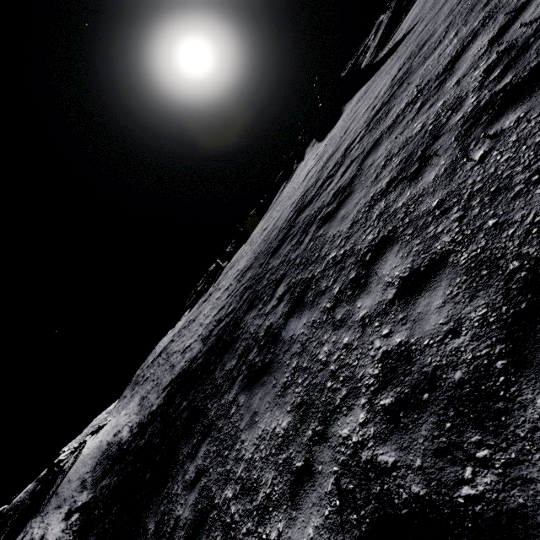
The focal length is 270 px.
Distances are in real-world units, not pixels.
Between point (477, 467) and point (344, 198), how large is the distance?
18.4 ft

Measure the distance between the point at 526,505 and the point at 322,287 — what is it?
3591mm

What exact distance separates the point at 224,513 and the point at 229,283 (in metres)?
15.3

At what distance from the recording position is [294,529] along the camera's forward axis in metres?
2.50

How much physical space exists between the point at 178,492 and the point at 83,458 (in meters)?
19.6

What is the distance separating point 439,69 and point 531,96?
367cm

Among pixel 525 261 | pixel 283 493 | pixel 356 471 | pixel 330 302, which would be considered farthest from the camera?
pixel 330 302

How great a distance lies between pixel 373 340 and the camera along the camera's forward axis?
2854 mm

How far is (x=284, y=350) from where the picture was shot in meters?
4.87

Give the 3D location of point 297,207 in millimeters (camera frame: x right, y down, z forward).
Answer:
(1181, -2672, 11633)

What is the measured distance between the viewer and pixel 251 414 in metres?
4.74

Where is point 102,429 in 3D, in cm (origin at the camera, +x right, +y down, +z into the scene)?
(-1409, 1345, 2272)

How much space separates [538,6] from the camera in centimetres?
334

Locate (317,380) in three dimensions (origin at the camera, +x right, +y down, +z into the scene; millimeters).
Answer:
(605, 1397, 3426)

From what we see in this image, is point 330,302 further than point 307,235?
No

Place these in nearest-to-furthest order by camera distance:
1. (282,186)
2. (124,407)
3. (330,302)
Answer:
(330,302) < (124,407) < (282,186)

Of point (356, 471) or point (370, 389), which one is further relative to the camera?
point (370, 389)

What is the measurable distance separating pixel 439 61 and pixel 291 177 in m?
35.7

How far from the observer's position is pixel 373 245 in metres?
3.88

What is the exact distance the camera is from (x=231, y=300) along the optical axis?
1361cm

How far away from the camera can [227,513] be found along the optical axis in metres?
3.80

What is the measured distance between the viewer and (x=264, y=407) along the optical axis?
442 centimetres
